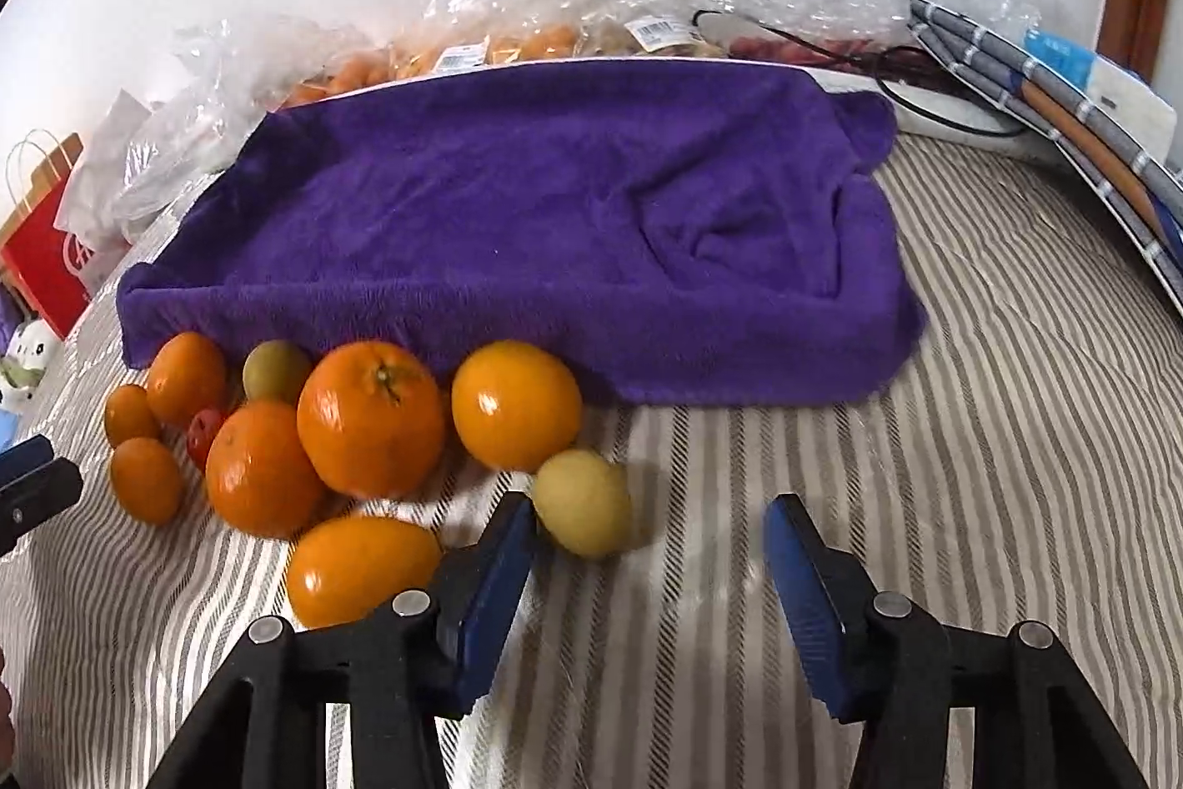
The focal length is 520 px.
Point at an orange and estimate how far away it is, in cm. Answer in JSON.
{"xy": [515, 398], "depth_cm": 12.1}
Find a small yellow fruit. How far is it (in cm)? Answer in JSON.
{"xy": [580, 492], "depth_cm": 10.9}
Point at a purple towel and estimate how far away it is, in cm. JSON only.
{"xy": [687, 228], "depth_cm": 18.8}
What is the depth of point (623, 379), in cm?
13.9
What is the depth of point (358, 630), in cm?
6.3
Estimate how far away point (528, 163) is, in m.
0.240
